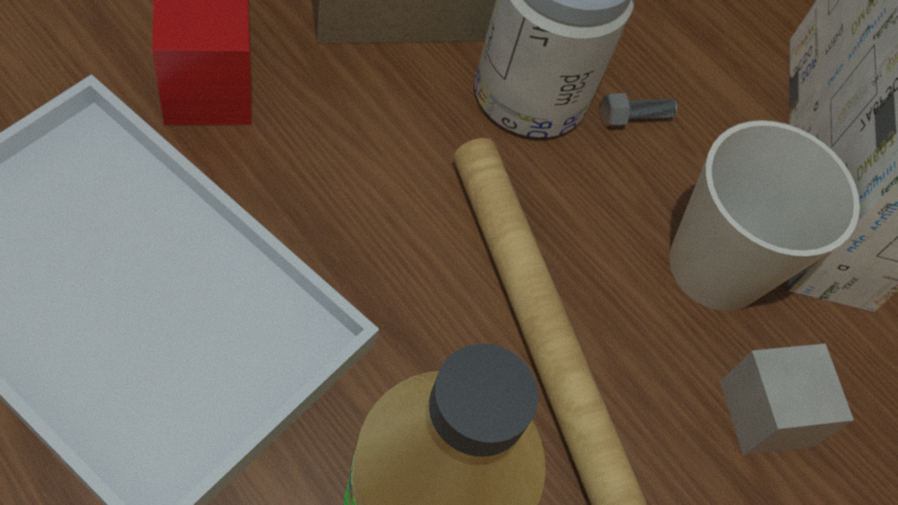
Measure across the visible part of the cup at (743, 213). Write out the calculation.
Real size: about 10.4 cm
Endpoints: (670, 261), (835, 154)
Size in pixels = sqrt((835 - 670)^2 + (261 - 154)^2) = 197 px
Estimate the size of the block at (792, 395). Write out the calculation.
Real size: about 5.7 cm
Endpoints: (730, 415), (838, 381)
Size in pixels = sqrt((838 - 730)^2 + (415 - 381)^2) = 113 px
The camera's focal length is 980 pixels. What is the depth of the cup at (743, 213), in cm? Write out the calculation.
Distance = focal length * real size / size in pixels = 980 * 10.4 / 197 = 51.7 cm
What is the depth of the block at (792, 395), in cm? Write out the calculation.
Distance = focal length * real size / size in pixels = 980 * 5.7 / 113 = 49.4 cm
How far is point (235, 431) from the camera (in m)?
0.473
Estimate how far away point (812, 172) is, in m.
0.522
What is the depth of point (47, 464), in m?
0.455
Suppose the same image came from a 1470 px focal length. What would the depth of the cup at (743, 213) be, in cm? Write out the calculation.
Distance = focal length * real size / size in pixels = 1470 * 10.4 / 197 = 77.6 cm
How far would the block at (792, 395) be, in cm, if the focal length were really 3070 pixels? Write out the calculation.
Distance = focal length * real size / size in pixels = 3070 * 5.7 / 113 = 154.9 cm
